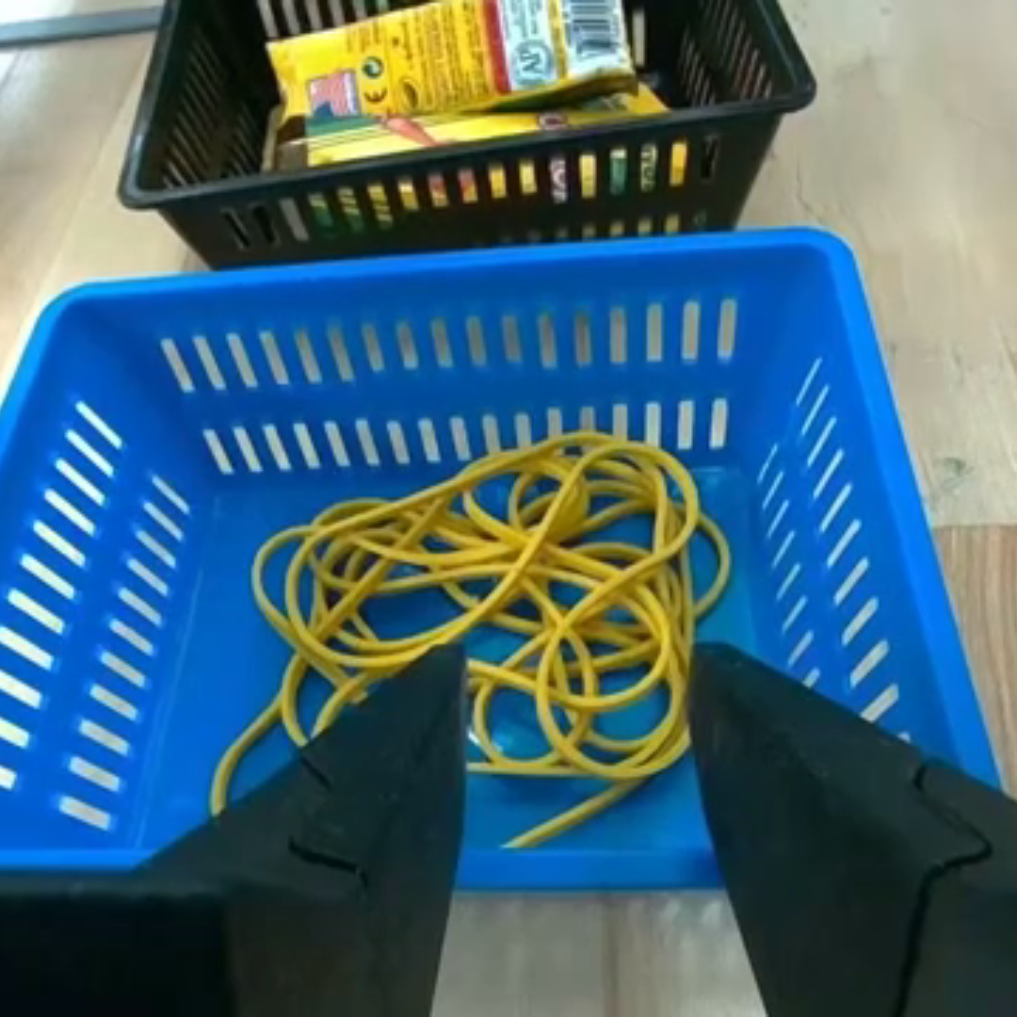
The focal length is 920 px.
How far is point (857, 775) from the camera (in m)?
0.072
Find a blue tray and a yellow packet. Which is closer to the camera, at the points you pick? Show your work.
Blue tray: at (238, 396), depth ~ 19.5 cm
Yellow packet: at (450, 55), depth ~ 23.0 cm
Comparison: 19.5 < 23.0
Answer: blue tray
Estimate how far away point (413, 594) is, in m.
0.195
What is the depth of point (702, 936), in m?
0.155
